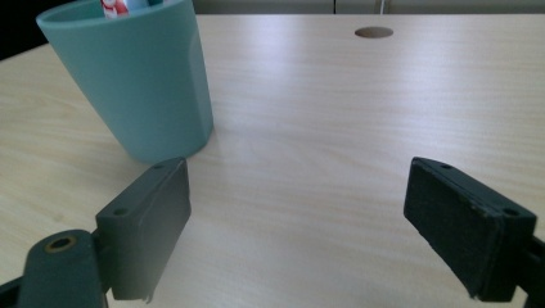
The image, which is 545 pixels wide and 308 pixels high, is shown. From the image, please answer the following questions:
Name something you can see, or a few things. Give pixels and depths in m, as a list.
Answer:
- mug (138, 77): 0.160 m

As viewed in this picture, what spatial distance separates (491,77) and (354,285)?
243mm

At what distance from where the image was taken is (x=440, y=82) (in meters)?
0.254

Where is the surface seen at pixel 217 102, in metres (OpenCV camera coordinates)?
(-0.052, -0.050, 0.269)

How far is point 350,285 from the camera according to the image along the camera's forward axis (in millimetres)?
125

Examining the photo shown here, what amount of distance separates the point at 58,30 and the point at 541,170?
0.917 feet

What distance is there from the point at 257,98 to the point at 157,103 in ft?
0.364

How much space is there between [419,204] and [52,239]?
0.330 feet

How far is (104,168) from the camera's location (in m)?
0.208

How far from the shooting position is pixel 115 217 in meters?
0.061

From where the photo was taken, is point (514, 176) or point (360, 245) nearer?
point (360, 245)

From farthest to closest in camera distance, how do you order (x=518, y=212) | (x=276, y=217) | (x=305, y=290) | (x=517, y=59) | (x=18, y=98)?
1. (x=18, y=98)
2. (x=517, y=59)
3. (x=276, y=217)
4. (x=305, y=290)
5. (x=518, y=212)

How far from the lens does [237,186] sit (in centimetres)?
17.9

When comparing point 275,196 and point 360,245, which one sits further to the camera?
point 275,196

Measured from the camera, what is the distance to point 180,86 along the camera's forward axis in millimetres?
179

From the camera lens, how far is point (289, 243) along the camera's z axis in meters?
0.146

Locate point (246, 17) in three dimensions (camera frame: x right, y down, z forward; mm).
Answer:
(-47, -245, 500)

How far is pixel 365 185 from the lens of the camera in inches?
6.71
